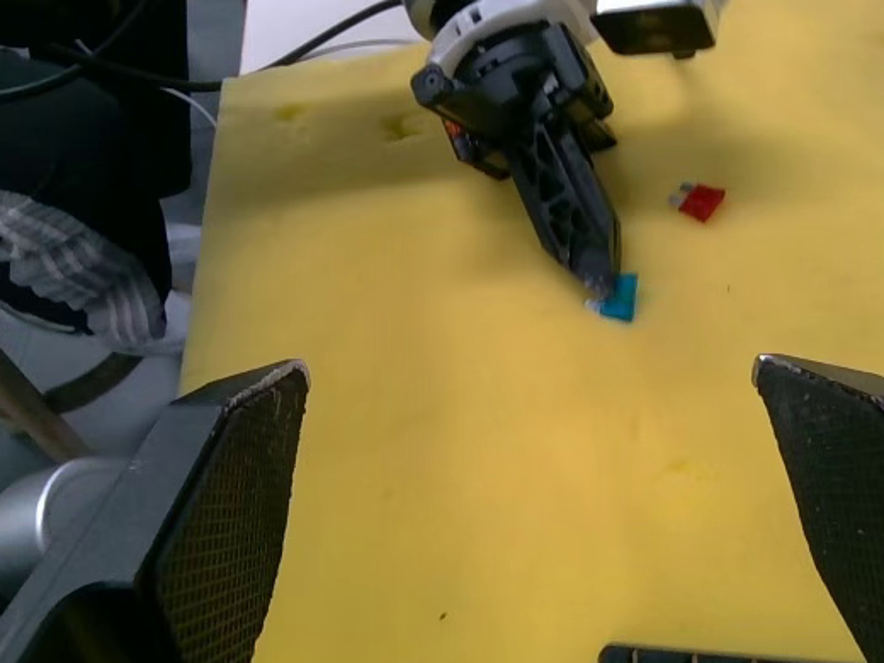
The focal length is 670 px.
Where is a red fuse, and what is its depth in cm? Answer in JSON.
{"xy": [697, 201], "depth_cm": 28.6}
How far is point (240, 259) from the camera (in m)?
0.29
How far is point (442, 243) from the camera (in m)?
0.29
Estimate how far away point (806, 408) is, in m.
0.09
